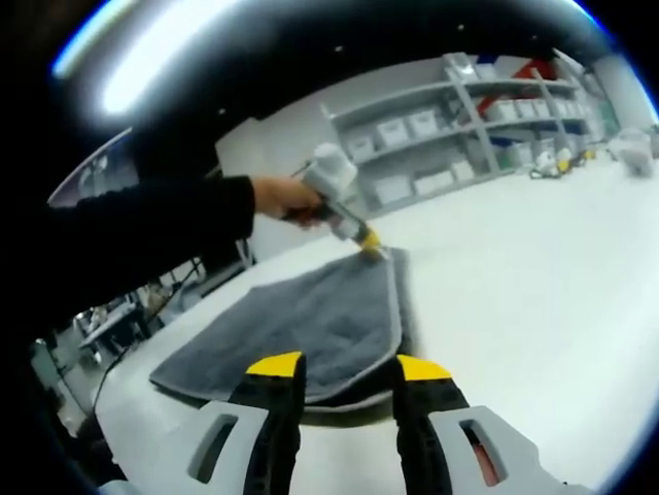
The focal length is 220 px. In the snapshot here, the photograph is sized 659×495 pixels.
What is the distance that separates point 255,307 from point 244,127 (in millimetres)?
3129

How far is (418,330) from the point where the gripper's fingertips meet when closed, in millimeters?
65

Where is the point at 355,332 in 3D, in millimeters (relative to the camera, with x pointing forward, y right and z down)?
(181, 11, 64)

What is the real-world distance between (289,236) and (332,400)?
2.842 meters

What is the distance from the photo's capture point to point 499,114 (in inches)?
64.06

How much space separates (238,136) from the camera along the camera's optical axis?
2522 millimetres

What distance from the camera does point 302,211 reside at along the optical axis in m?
0.334

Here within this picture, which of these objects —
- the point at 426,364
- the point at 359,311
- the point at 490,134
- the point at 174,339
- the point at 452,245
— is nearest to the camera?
the point at 426,364

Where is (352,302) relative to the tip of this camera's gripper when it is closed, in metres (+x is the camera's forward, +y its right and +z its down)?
(0.115, 0.000, -0.005)

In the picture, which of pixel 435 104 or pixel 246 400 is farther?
pixel 435 104

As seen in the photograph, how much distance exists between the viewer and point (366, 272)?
1.047 ft

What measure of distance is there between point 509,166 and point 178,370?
3.177 meters

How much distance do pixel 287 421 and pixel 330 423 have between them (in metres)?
0.065

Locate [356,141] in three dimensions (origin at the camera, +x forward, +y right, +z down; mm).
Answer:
(2084, 146, -1223)

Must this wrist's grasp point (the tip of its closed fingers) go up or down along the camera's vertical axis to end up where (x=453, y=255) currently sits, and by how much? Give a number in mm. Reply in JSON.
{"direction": "up", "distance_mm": 59}

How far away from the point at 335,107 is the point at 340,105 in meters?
0.074

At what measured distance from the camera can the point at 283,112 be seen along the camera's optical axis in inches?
98.70

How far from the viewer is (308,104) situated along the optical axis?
2.444 m

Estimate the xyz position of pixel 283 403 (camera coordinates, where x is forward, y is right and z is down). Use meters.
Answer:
(0.067, -0.022, 0.055)

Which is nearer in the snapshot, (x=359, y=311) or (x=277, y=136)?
(x=359, y=311)

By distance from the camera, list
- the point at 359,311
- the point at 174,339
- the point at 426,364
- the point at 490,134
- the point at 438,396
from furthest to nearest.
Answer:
the point at 490,134 > the point at 174,339 > the point at 359,311 > the point at 426,364 > the point at 438,396

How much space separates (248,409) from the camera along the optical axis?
6.2 centimetres

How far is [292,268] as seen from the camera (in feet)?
2.165

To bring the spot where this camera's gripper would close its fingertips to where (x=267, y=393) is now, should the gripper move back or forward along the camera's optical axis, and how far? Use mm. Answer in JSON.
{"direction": "back", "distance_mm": 56}

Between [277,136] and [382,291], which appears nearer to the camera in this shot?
[382,291]

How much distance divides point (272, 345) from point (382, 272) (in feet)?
0.555

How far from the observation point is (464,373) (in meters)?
0.104
